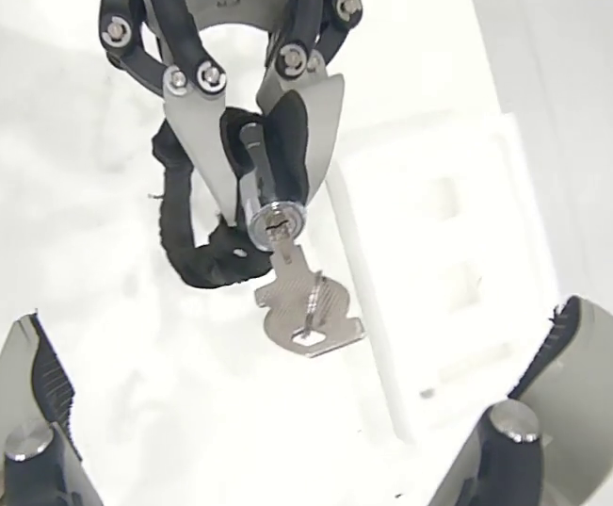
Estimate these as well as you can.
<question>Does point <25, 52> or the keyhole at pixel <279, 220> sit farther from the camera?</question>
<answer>point <25, 52></answer>
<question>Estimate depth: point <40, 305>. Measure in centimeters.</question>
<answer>39 cm</answer>
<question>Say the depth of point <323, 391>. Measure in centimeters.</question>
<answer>46 cm</answer>
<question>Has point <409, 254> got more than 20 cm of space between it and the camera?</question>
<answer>yes</answer>
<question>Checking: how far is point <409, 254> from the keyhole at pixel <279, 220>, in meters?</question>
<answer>0.32 m</answer>
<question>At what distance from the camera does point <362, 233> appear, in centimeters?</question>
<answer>44 cm</answer>
